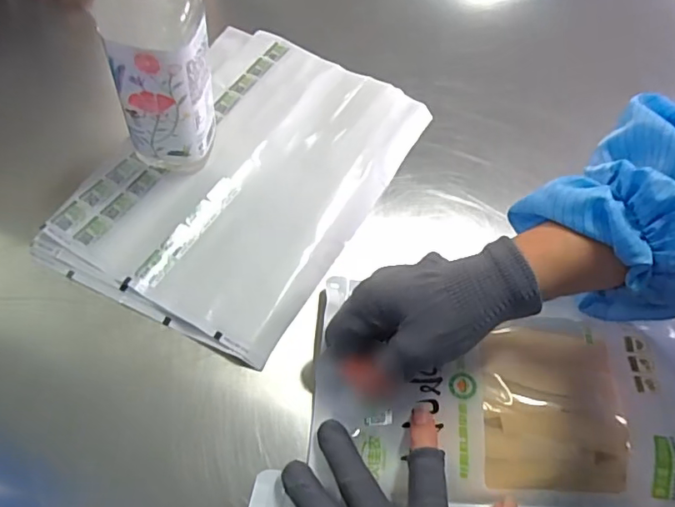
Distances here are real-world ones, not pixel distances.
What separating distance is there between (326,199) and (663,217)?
0.244 m

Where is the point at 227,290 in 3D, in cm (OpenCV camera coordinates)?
(-8.0, 2.7, 38.7)

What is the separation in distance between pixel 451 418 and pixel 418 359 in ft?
0.221

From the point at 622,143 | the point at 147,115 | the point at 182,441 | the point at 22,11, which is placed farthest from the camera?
the point at 182,441

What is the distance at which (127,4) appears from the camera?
1.049 ft

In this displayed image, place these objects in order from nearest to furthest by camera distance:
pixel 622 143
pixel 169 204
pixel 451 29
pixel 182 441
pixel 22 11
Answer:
1. pixel 622 143
2. pixel 169 204
3. pixel 22 11
4. pixel 182 441
5. pixel 451 29

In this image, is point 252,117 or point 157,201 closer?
point 157,201

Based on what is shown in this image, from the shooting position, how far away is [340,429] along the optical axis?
1.104 feet

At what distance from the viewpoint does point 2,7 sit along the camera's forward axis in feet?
1.775

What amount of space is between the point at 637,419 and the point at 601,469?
40mm

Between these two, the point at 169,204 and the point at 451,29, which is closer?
the point at 169,204

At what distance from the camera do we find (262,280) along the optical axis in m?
0.397

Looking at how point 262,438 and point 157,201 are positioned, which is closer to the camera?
point 157,201

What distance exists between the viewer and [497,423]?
1.115 feet

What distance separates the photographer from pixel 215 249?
0.406 metres

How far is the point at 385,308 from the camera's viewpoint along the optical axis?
1.016 feet

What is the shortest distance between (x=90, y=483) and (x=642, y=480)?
0.540 m

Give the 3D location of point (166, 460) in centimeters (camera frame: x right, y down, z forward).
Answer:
(-20.9, 25.2, 64.8)

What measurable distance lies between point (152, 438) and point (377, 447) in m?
0.416

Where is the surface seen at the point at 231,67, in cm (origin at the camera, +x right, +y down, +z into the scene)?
(-10.1, -17.6, 50.6)

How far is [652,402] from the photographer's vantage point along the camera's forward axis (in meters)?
0.350

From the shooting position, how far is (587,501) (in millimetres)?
335

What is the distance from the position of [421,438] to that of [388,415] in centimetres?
2.3
